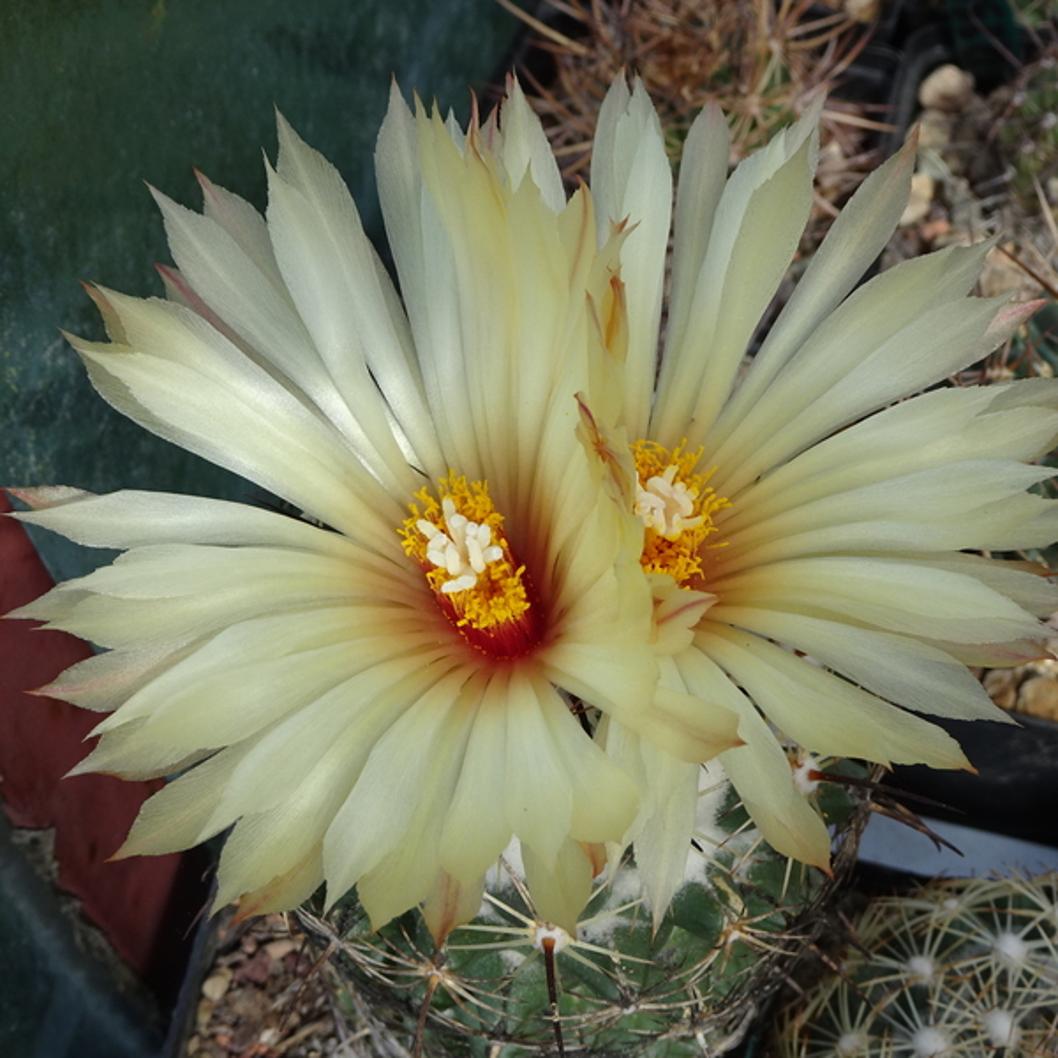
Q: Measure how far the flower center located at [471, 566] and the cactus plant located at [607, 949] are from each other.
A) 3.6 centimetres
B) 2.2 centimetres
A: A
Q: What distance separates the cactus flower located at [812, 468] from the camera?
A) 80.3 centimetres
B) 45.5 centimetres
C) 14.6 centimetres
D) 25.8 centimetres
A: C
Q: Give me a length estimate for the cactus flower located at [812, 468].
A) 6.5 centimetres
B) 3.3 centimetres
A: A
